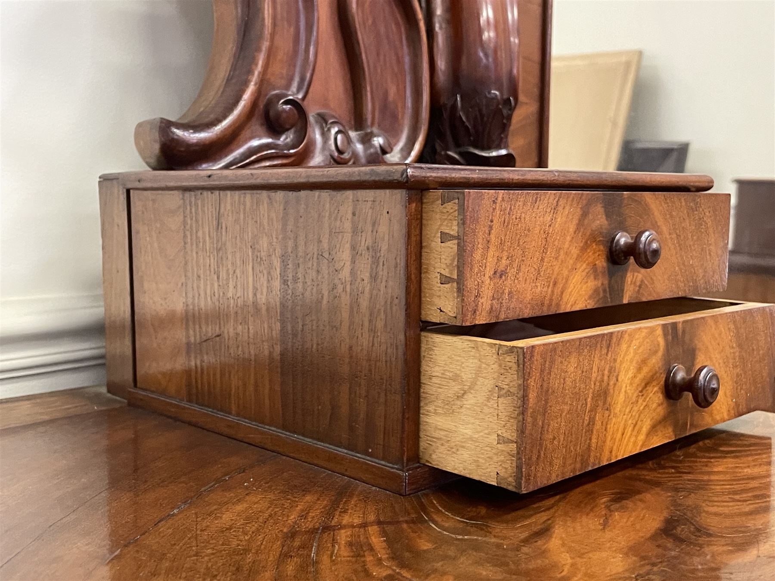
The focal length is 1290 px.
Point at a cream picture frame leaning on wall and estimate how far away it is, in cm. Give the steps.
Pixel: (590, 108)
Opposite edges: (573, 168), (606, 52)
Size in the image = sqrt((606 - 573)^2 + (168 - 52)^2) = 121 px
Physical size ≈ 20.0 cm
Depth = focal length * physical size / size in the image = 1290 * 20.0 / 121 = 213.2 cm
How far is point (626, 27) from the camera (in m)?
2.139
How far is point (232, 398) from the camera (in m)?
1.193
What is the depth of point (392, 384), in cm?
104.5
